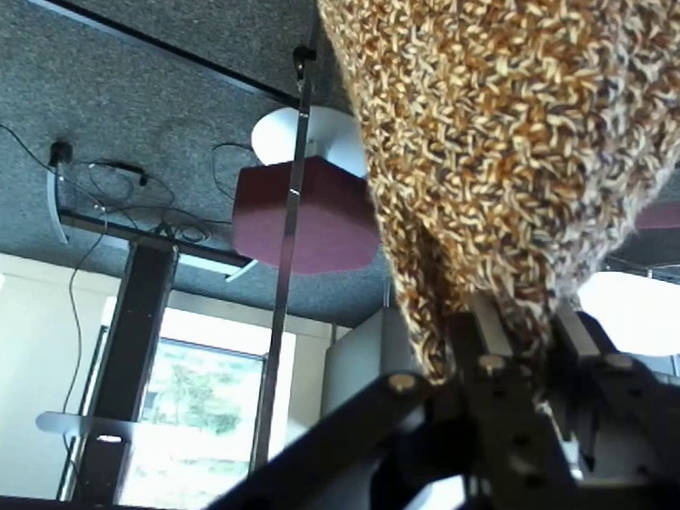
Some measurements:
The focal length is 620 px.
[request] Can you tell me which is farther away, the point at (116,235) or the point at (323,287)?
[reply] the point at (323,287)
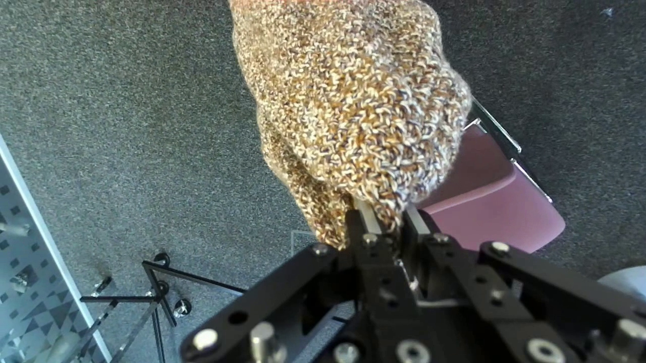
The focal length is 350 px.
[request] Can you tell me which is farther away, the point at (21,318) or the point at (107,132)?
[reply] the point at (21,318)
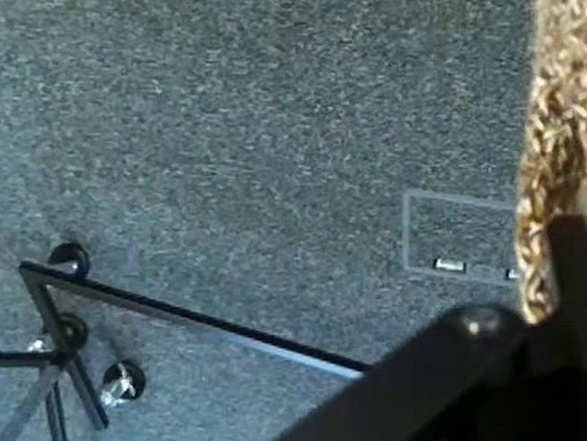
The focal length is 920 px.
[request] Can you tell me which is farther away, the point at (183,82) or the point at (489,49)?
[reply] the point at (183,82)
